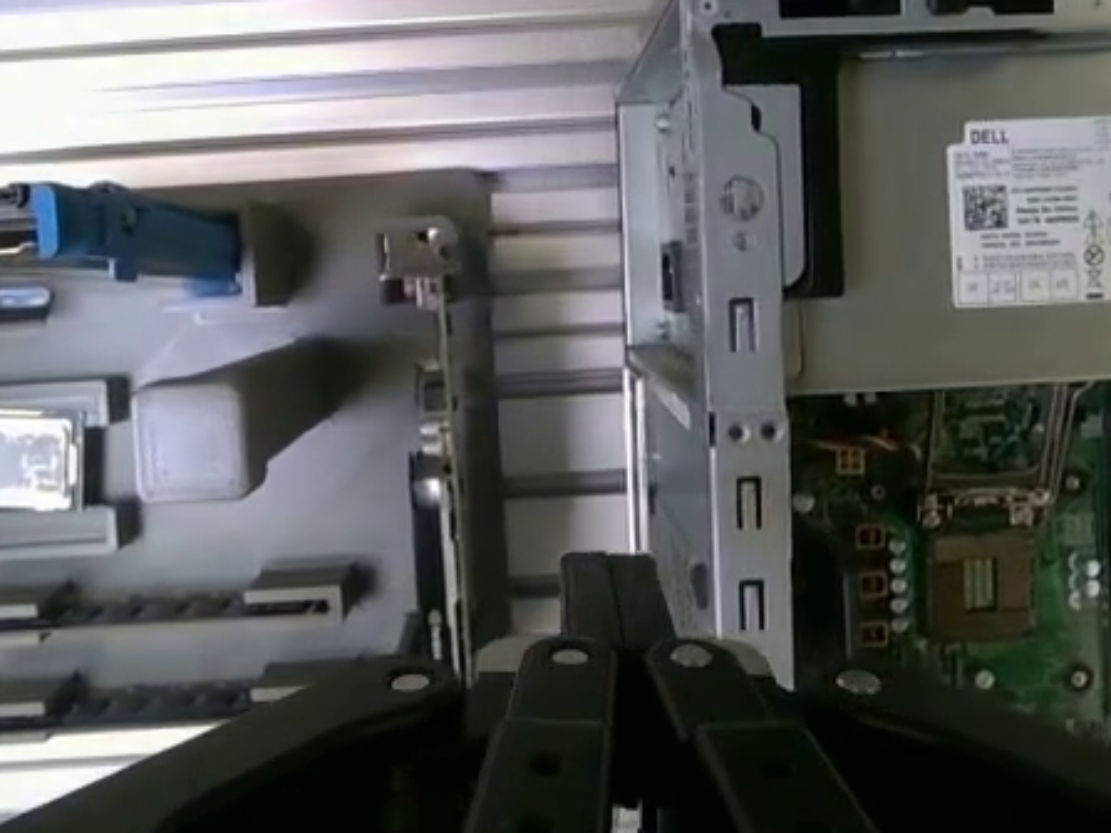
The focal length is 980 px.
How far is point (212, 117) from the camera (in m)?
0.377
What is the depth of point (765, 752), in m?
0.090
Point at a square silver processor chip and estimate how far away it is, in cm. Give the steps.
Location: (33, 445)
Edges: (32, 410), (32, 509)
Size in pixels = 509 − 410 = 99 px
Real size ≈ 3.7 cm
Distance = focal length × real size / size in pixels = 980 × 3.7 / 99 = 36.6 cm
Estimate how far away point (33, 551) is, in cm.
36.2
